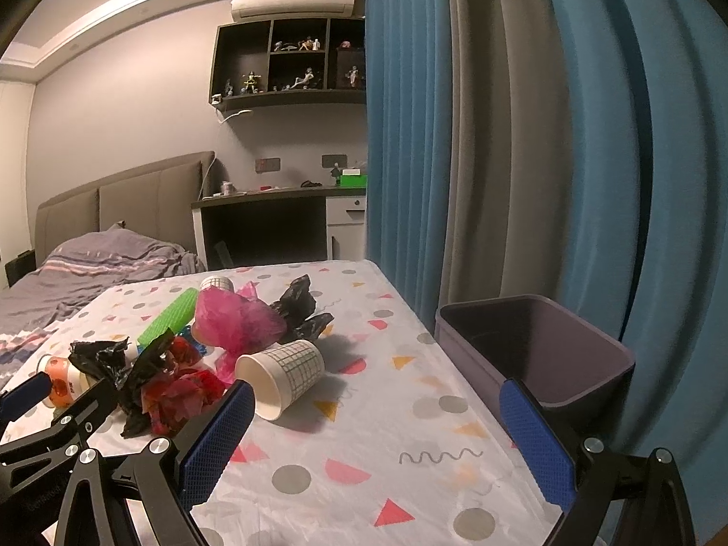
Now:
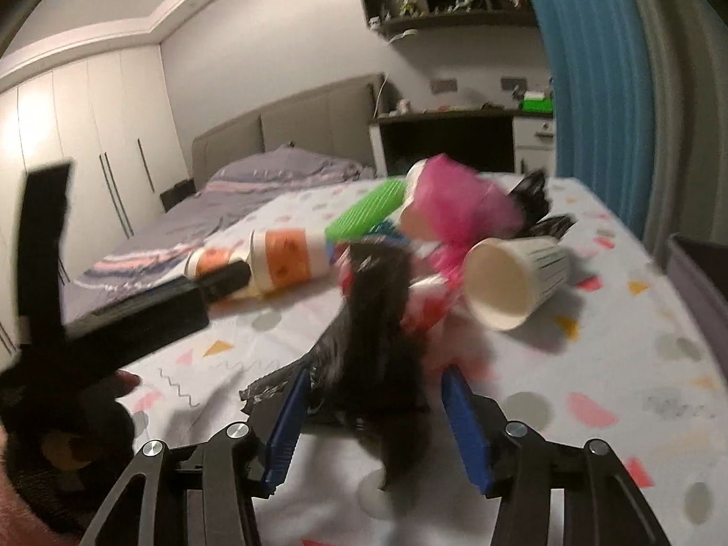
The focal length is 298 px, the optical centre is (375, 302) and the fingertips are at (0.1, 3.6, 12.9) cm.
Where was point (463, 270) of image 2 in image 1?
[235, 376]
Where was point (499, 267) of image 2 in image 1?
[257, 374]
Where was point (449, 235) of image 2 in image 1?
[225, 346]
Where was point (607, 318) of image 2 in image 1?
[368, 394]
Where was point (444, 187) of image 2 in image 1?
[215, 310]
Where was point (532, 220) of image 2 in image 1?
[294, 324]
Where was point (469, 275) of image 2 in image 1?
[238, 379]
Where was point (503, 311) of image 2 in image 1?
[267, 405]
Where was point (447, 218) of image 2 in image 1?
[220, 335]
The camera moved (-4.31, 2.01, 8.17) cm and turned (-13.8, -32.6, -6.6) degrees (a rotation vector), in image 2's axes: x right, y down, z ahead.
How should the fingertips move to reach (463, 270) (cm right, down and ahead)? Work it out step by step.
Same point in image 1: (235, 376)
Lens distortion: too large to triangulate
Estimated depth ≈ 21.7 cm
Right of the camera ≈ 6.7 cm
Down from the camera ≈ -2.4 cm
Offset = (right, down, depth) − fingertips = (6.7, -2.4, 21.7) − (0.1, 3.6, 12.9) = (6.6, -6.0, 8.8) cm
Between the fingers? no
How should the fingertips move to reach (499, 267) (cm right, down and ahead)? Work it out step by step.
Same point in image 1: (257, 374)
Lens distortion: too large to triangulate
Estimated depth ≈ 19.2 cm
Right of the camera ≈ 8.6 cm
Down from the camera ≈ -2.4 cm
Offset = (right, down, depth) − fingertips = (8.6, -2.4, 19.2) − (0.1, 3.6, 12.9) = (8.5, -6.0, 6.3) cm
Between the fingers? no
